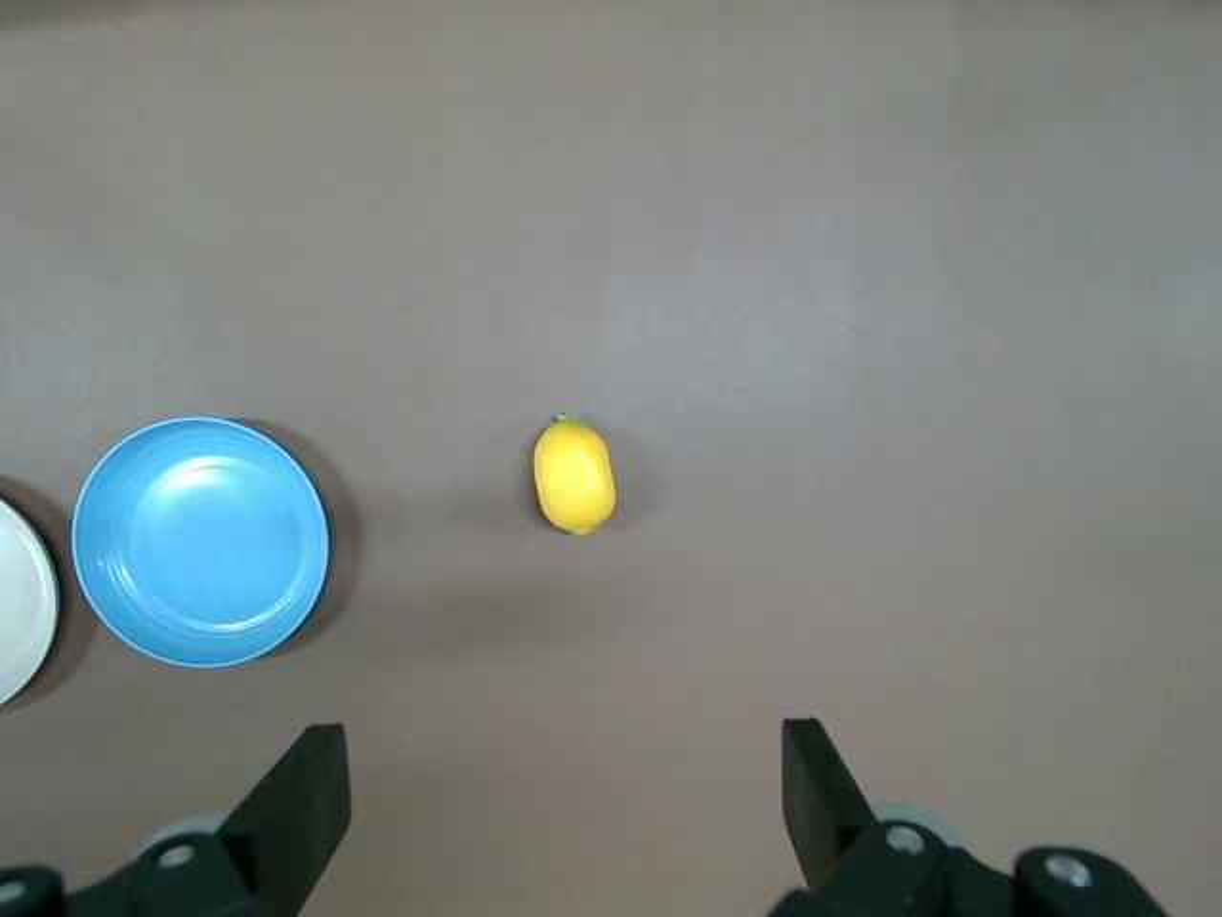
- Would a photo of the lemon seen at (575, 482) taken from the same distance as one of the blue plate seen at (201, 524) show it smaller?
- yes
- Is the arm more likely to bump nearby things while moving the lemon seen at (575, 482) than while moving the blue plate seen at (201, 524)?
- no
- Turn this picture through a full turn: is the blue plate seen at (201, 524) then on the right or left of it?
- left
